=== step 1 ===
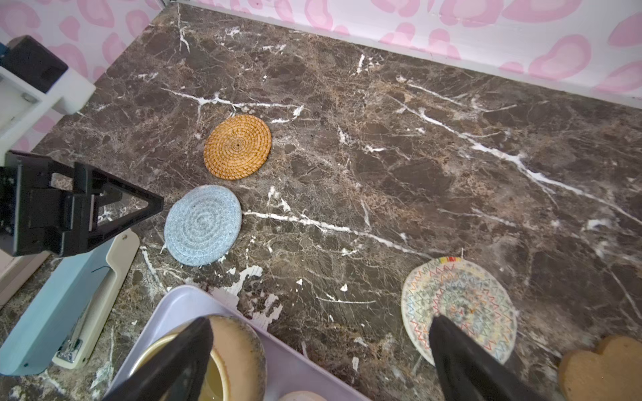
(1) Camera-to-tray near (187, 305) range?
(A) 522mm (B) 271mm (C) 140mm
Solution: (B) 271mm
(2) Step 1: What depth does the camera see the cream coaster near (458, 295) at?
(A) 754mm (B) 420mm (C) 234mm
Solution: (C) 234mm
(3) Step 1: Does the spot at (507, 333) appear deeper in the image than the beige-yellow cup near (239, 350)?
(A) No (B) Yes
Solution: (B) Yes
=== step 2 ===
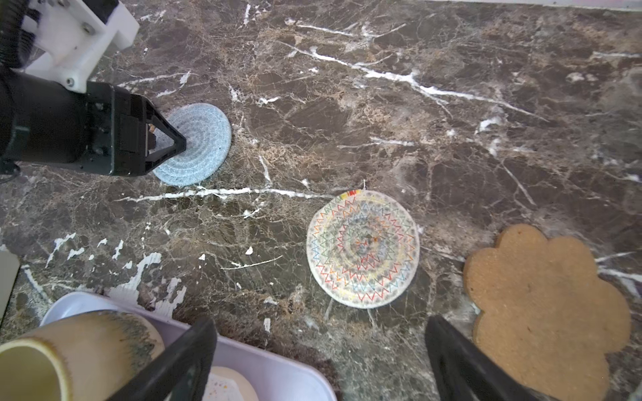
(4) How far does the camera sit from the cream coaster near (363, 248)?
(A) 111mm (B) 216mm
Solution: (B) 216mm
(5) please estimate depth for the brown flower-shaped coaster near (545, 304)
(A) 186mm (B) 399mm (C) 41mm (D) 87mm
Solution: (A) 186mm
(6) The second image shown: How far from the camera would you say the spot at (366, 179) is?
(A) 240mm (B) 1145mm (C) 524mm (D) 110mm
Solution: (A) 240mm
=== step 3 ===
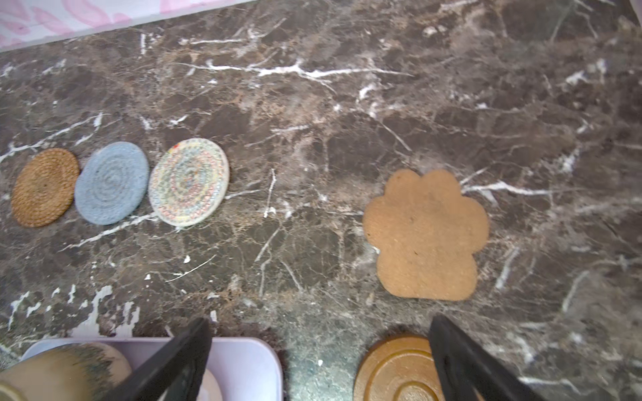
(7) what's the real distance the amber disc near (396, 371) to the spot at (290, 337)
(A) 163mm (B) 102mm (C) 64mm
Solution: (B) 102mm
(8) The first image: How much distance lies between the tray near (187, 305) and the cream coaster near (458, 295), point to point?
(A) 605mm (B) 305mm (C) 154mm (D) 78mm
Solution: (B) 305mm
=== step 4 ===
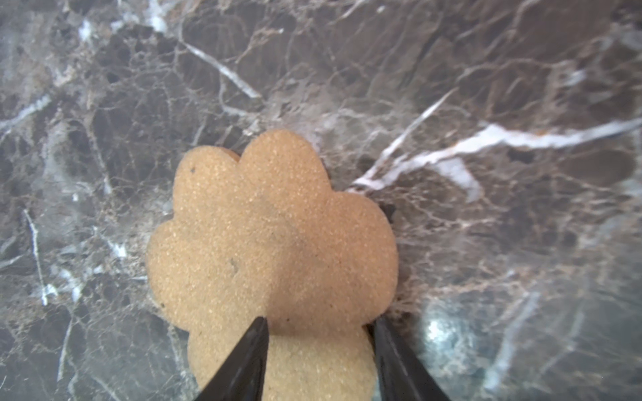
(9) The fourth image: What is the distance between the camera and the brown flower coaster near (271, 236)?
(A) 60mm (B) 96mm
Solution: (B) 96mm
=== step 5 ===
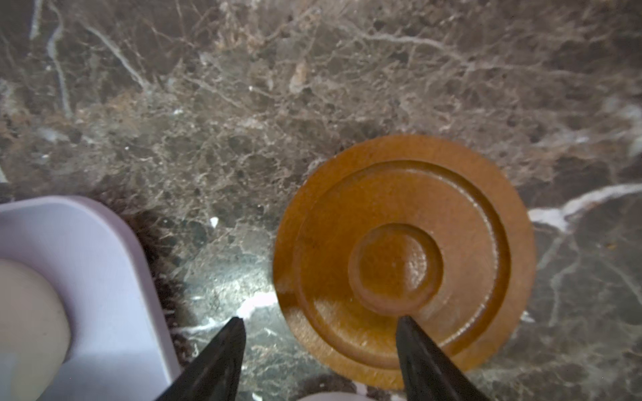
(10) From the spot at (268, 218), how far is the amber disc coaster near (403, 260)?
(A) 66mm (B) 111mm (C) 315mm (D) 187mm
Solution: (A) 66mm
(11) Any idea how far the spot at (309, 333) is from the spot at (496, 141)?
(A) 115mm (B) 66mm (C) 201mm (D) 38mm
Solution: (A) 115mm
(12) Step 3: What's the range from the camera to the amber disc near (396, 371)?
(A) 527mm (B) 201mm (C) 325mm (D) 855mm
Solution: (B) 201mm
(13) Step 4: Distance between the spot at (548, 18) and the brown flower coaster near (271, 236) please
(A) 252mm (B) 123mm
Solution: (B) 123mm
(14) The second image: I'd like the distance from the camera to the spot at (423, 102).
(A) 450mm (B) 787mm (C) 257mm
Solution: (C) 257mm
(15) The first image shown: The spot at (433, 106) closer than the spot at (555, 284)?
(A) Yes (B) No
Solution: (B) No
